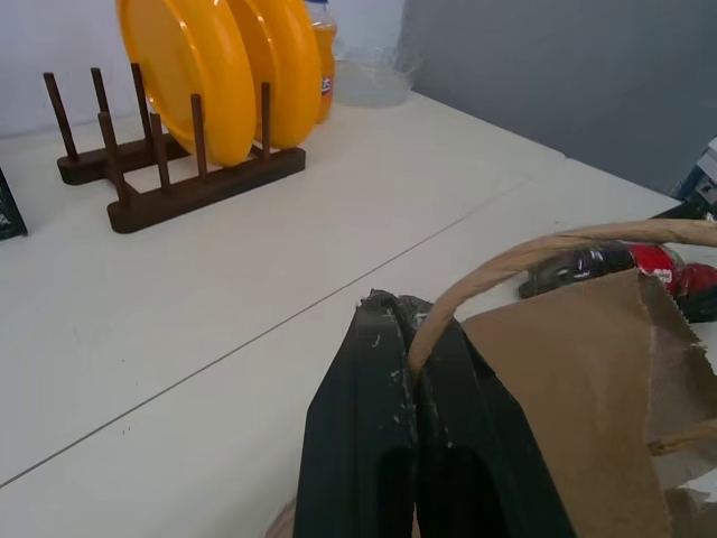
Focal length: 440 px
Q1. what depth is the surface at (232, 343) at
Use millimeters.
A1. About 287 mm.

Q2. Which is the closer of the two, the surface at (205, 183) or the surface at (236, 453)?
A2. Closer: the surface at (236, 453)

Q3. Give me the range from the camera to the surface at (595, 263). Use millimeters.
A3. Depth: 329 mm.

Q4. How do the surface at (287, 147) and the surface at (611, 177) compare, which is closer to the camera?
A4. Pretty sure it's the surface at (287, 147).

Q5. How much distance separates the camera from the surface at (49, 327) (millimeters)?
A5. 280 mm from the camera.

